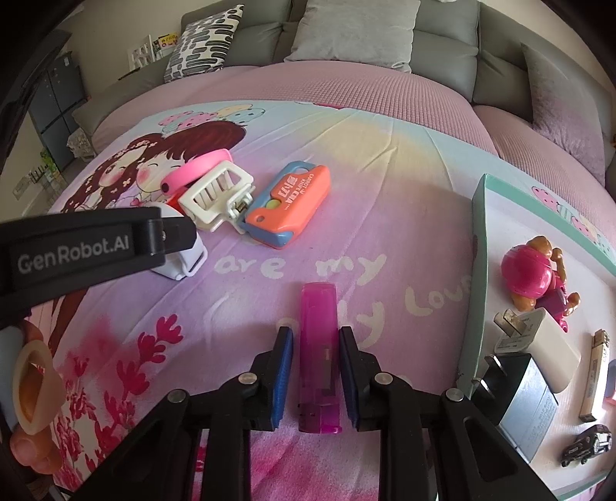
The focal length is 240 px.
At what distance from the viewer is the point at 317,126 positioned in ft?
0.76

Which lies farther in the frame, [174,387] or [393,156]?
[393,156]

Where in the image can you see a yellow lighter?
[594,378]

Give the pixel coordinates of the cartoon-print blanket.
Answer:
(385,192)

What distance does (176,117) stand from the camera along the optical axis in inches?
11.92

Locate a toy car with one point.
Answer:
(587, 442)

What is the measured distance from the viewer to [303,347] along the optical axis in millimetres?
113

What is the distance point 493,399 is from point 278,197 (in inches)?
6.52

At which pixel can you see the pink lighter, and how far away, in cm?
(319, 358), 11.0 cm

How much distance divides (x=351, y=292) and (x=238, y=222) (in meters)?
0.09

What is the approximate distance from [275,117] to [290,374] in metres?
0.29

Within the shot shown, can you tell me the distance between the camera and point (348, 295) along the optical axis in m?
0.13

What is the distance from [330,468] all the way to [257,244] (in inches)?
5.51

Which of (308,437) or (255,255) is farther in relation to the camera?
(255,255)

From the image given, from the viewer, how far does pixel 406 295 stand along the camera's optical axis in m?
0.13

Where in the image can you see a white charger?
(539,347)

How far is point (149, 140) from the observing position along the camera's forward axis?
257 millimetres

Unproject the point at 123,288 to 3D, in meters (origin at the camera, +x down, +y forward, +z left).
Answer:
(0.012, 0.138, 0.144)

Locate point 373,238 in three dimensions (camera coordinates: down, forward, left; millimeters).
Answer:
(-22, 152, -40)

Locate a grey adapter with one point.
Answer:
(523, 401)

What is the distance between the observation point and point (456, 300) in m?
0.13

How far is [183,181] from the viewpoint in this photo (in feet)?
0.50

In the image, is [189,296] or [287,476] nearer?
[287,476]
